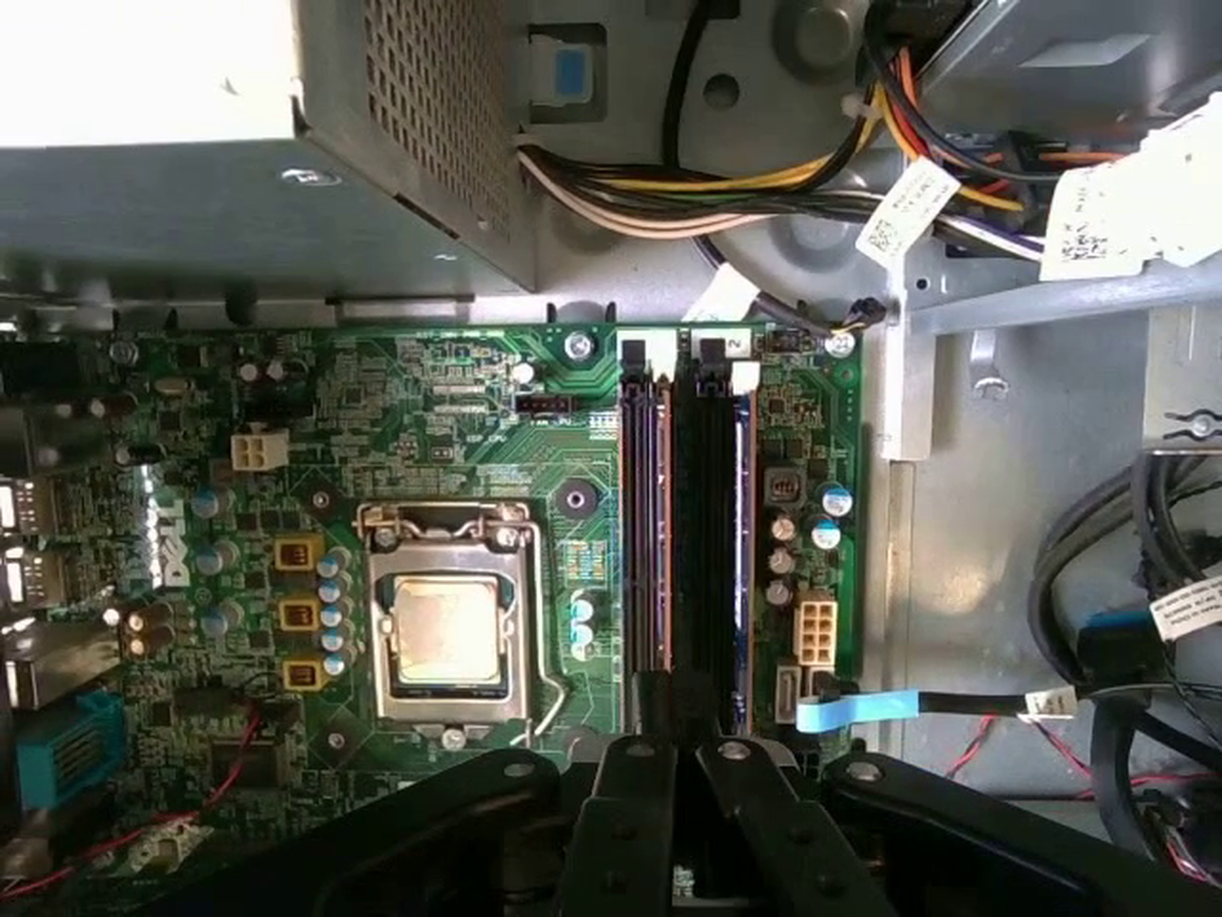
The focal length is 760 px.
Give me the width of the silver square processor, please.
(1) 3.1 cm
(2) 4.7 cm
(1) 3.1 cm
